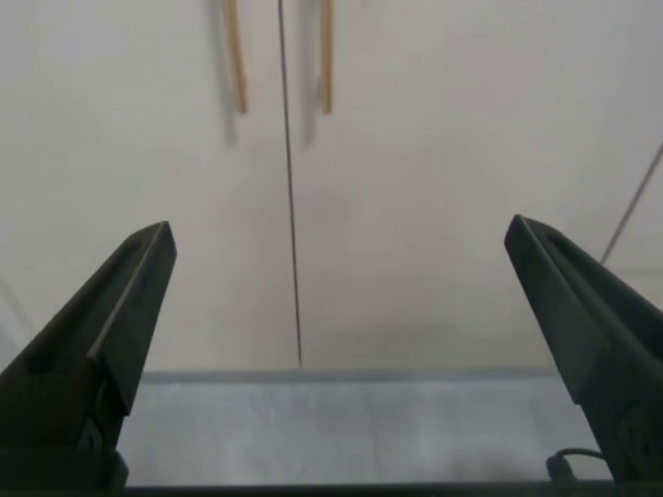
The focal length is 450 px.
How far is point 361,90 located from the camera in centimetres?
39.4

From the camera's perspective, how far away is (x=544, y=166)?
1.510ft

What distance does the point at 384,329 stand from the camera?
0.610 metres

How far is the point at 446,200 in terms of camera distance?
47.8 centimetres

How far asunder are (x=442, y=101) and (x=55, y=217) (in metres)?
0.407

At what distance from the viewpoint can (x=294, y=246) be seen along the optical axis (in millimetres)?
504

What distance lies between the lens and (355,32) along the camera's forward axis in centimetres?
36.2

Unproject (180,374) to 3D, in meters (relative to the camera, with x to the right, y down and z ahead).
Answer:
(-0.254, 0.211, 0.735)

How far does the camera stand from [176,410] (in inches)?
28.13

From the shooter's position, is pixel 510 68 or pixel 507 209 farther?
pixel 507 209

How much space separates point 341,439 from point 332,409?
50mm

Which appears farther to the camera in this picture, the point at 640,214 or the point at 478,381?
the point at 478,381

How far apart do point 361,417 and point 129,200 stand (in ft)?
1.590

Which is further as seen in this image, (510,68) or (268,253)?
(268,253)

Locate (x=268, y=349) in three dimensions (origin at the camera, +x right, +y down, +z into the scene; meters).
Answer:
(-0.089, 0.142, 0.623)

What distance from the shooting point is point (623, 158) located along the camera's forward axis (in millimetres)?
461

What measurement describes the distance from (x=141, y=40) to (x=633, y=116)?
0.445m

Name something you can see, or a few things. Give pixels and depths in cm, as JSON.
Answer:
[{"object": "doors", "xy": [421, 206], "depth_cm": 48.0}]
